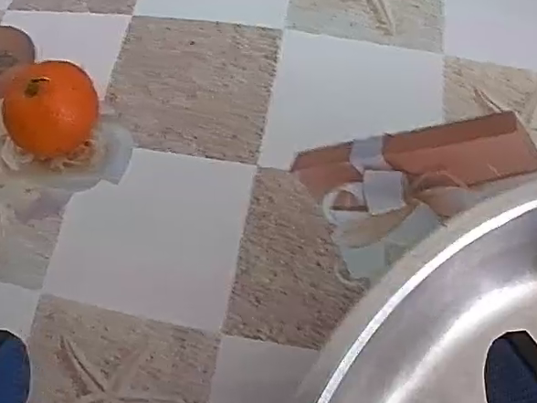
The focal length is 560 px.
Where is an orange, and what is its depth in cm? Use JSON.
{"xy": [50, 104], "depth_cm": 18.6}
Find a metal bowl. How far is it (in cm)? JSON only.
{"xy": [394, 388], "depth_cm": 15.9}
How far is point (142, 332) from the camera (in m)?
0.179
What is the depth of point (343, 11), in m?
0.227
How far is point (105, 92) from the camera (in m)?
0.219
